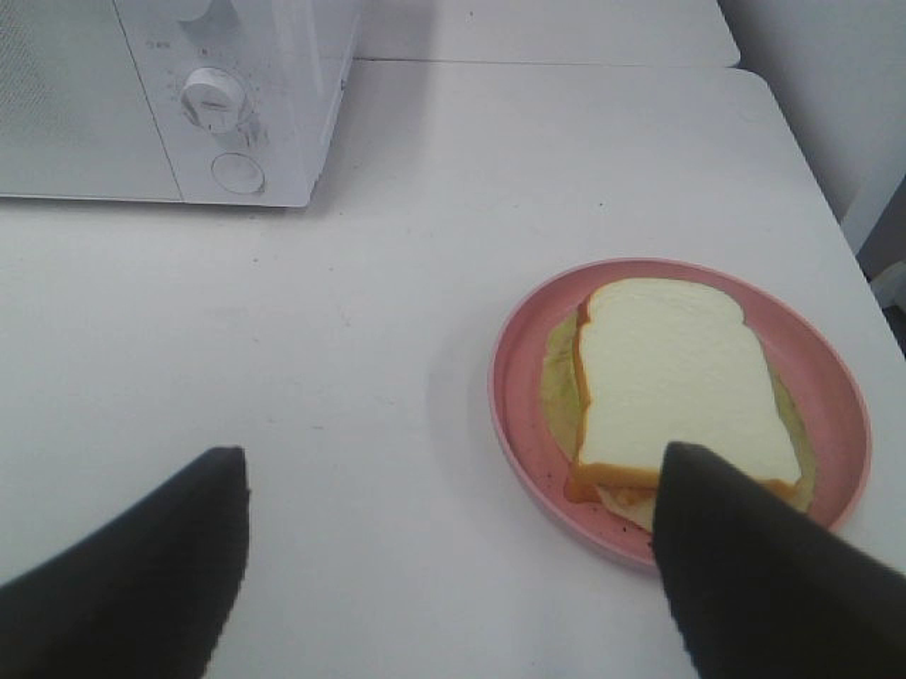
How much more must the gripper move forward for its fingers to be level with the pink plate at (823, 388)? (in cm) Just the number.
26.5

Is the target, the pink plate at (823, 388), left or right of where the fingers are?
right

